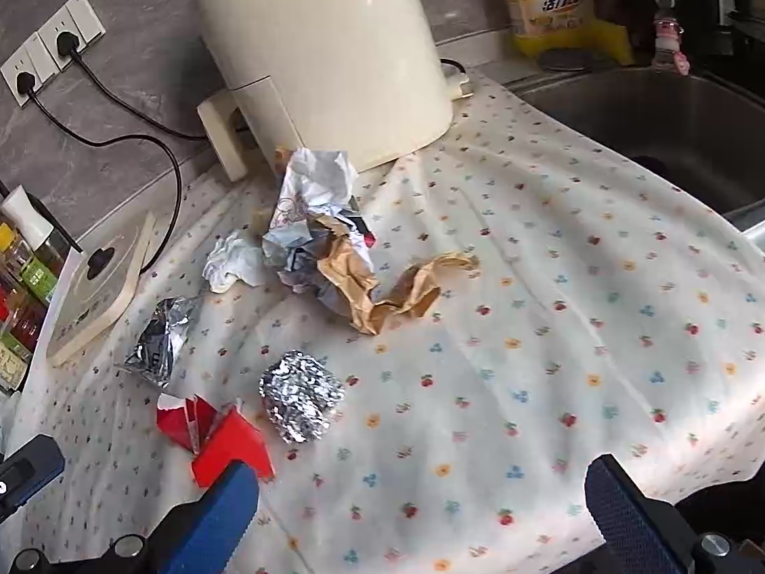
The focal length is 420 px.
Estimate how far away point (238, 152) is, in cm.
42.0
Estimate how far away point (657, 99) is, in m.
0.442
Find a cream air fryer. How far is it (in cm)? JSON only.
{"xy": [319, 39], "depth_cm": 27.2}
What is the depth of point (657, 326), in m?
0.204
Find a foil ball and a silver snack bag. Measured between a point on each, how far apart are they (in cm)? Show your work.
Foil ball: pixel (302, 395), depth ≈ 21.2 cm
Silver snack bag: pixel (160, 337), depth ≈ 29.1 cm
Offset across the image ≈ 15.2 cm
Depth offset = 29.1 - 21.2 = 7.9 cm
Distance = sqrt(offset across the image^2 + depth offset^2) = sqrt(15.2^2 + 7.9^2) = 17.1 cm
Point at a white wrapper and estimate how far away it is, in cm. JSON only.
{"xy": [315, 181], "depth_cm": 32.0}
